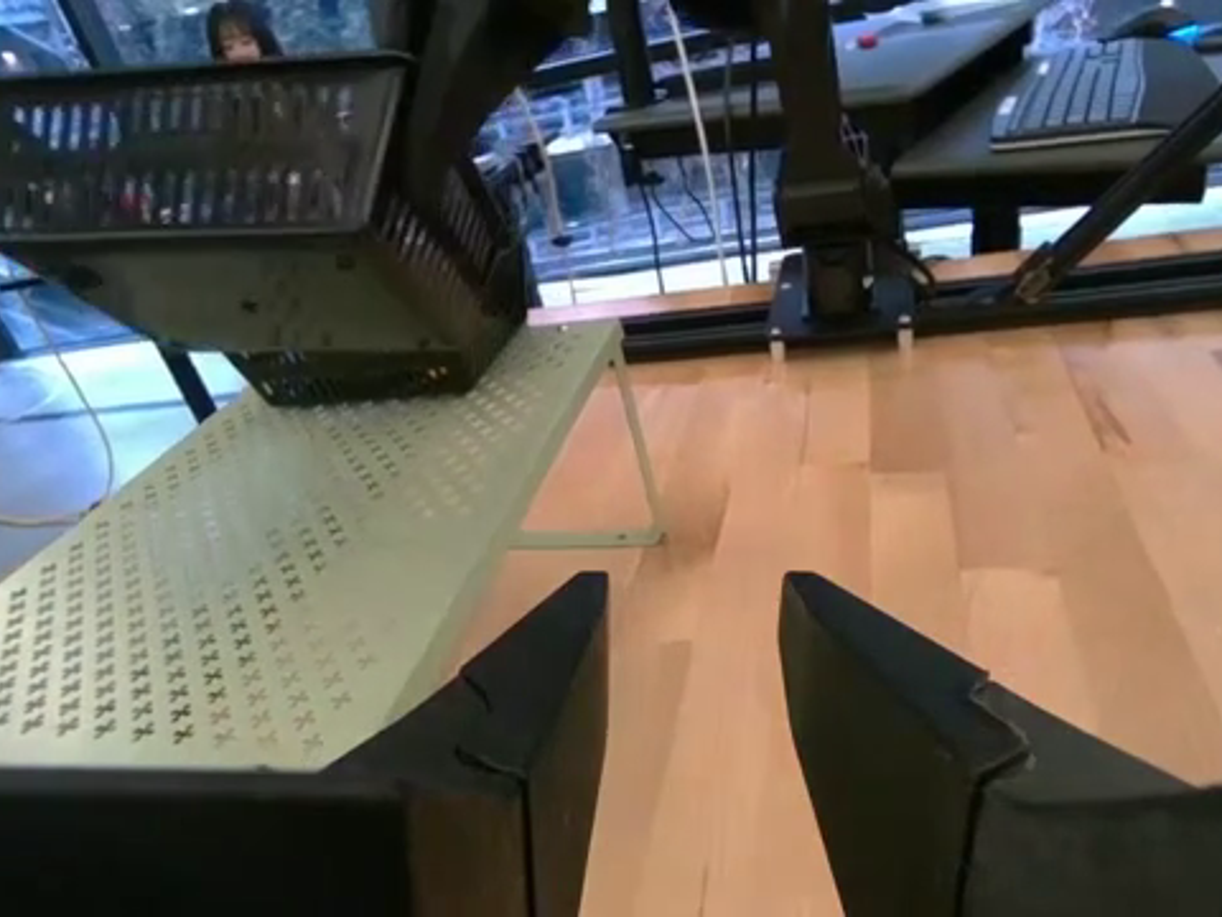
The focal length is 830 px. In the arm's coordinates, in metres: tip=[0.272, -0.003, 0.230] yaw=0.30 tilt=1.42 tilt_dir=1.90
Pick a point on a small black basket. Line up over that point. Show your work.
Small black basket: at (192, 187)
Spot straight below the gripper: below the picture
Offset right in the picture: about -0.131 m
Offset up in the picture: about 0.168 m
Picture right, in the arm's axes = (cos(yaw), sin(yaw)) = (cos(0.30), sin(0.30)) = (0.955, 0.296)
Picture up, in the arm's axes = (-sin(yaw), cos(yaw)) = (-0.296, 0.955)
Move = offset right * picture right + offset up * picture up = -0.131 * (0.955, 0.296) + 0.168 * (-0.296, 0.955) = (-0.175, 0.122) m
New position = tip + move = (0.272, -0.003) + (-0.175, 0.122) = (0.097, 0.119) m
Length of the move = sqrt((-0.175)^2 + 0.122^2) = 0.213 m
Lined up before moving (within 0.02 m)? 0.213 >= 0.02, so no
